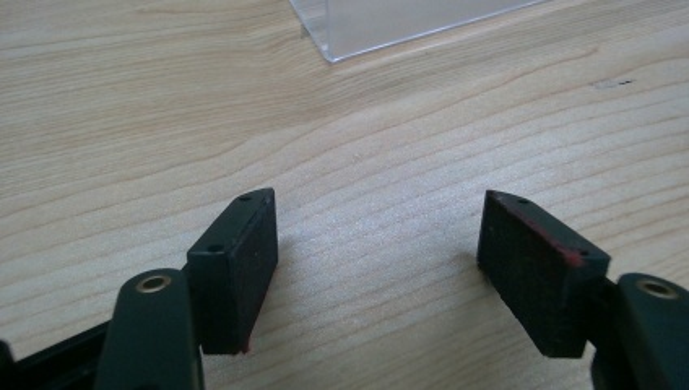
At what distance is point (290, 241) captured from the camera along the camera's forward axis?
0.15m
